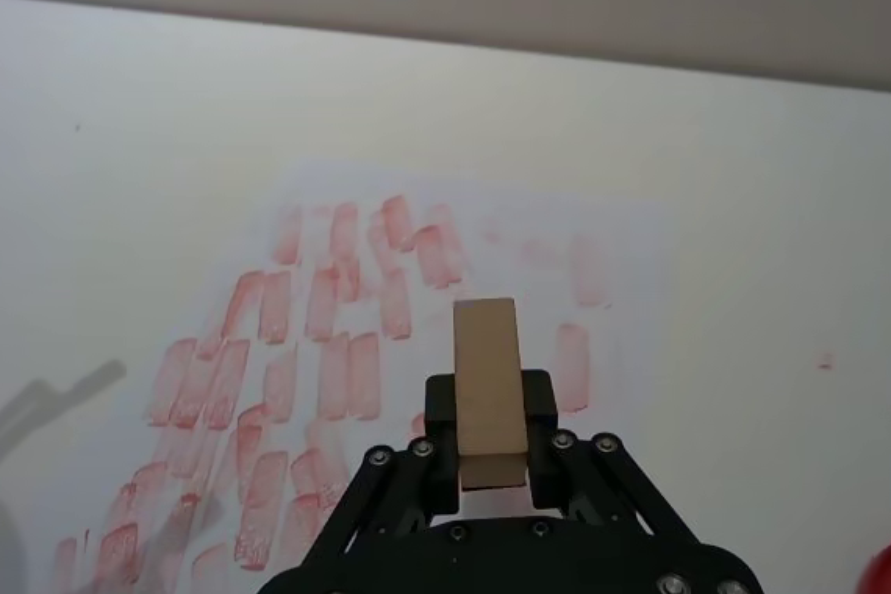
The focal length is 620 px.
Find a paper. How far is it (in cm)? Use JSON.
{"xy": [225, 455], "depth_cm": 23.7}
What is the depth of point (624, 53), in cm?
39.0
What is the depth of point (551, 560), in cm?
10.5
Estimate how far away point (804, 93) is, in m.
0.354
